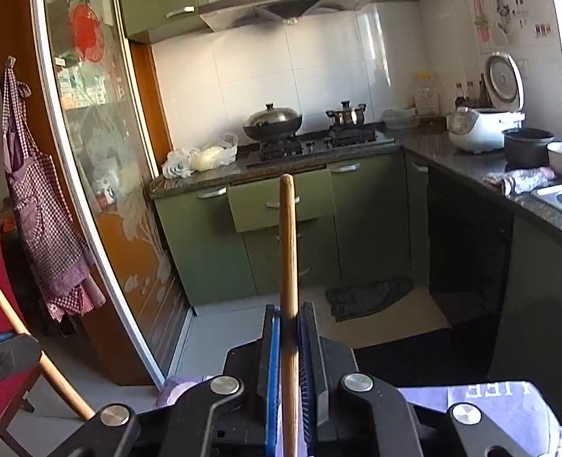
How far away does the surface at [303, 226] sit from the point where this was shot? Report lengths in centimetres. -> roughly 173 centimeters
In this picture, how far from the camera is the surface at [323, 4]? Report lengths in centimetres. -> roughly 165 centimeters
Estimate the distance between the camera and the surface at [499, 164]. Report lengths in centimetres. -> roughly 105 centimeters
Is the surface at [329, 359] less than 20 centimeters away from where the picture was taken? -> yes
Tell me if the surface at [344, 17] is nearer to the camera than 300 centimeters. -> yes
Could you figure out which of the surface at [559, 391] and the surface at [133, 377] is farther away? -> the surface at [133, 377]
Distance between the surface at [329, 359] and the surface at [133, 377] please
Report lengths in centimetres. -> roughly 166 centimeters
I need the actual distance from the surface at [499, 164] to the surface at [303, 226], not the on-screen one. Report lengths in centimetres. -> roughly 97 centimeters
